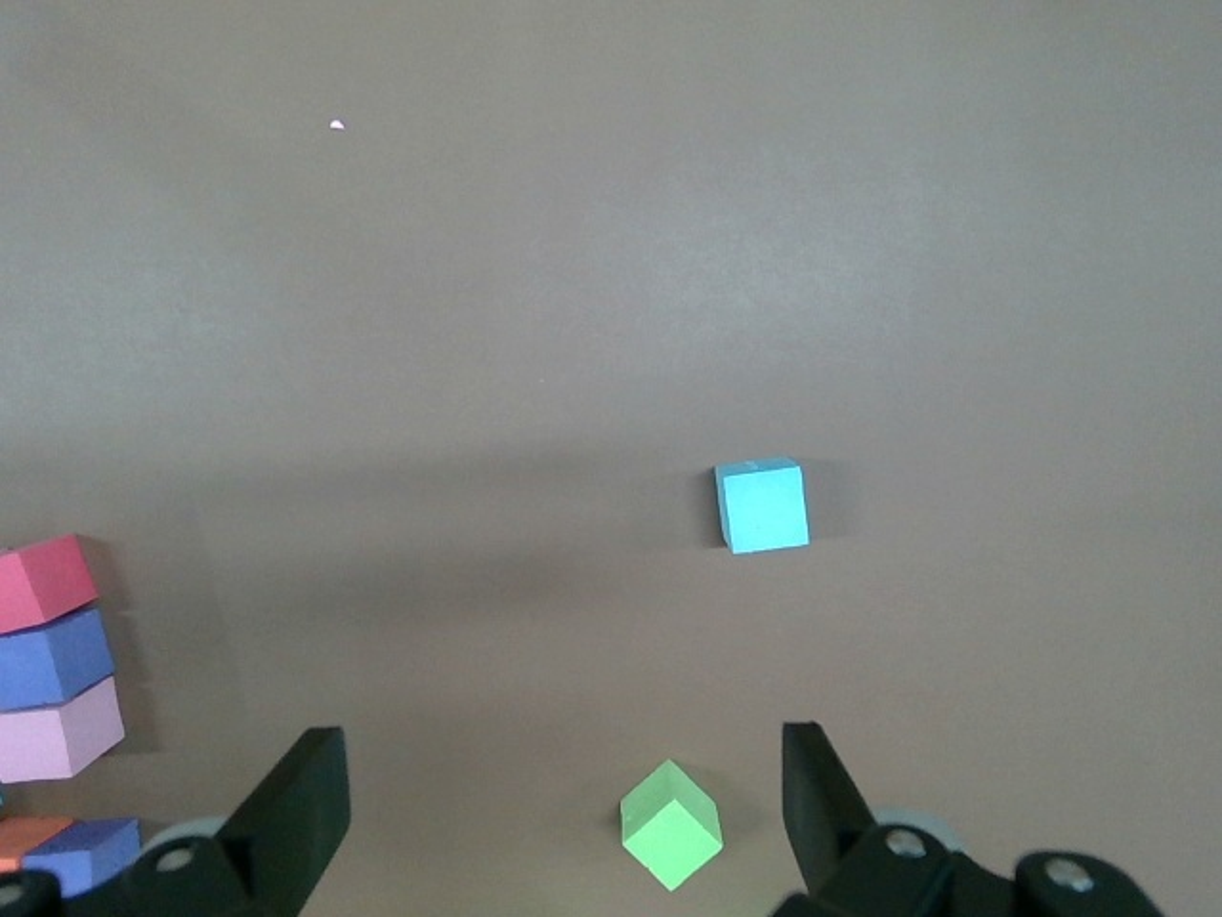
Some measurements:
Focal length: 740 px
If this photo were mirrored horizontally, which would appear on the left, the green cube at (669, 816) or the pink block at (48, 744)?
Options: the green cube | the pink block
the green cube
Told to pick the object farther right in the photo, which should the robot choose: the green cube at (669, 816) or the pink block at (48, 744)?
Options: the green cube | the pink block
the green cube
